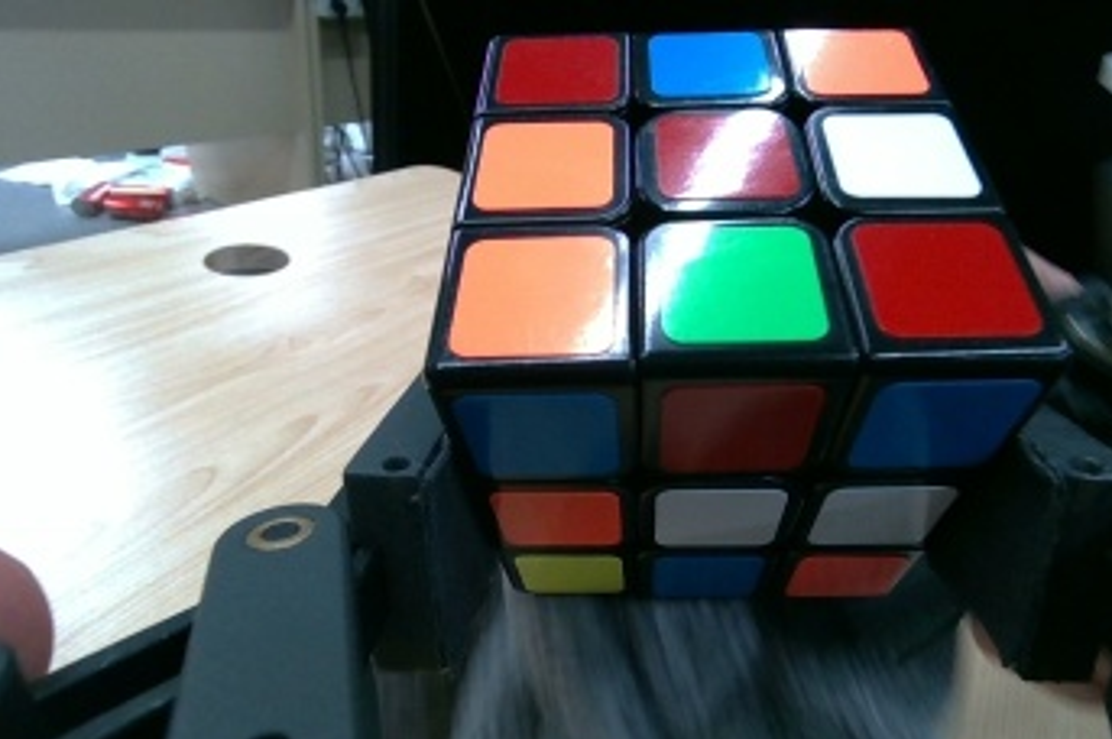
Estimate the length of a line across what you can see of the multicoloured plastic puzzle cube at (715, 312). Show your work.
Actual span ≈ 6.1 cm
Opposite edges: (439, 312), (1048, 312)
Apparent span = 1048 - 439 = 609 px
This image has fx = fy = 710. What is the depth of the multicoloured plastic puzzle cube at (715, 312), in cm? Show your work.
Distance from the camera = focal length × actual span / apparent span = 710 × 6.1 / 609 = 7.1 cm
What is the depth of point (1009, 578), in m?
0.080
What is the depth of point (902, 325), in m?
0.069
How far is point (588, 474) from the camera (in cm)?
8.3
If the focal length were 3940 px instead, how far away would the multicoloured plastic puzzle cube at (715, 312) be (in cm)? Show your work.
Distance from the camera = focal length × actual span / apparent span = 3940 × 6.1 / 609 = 39.5 cm
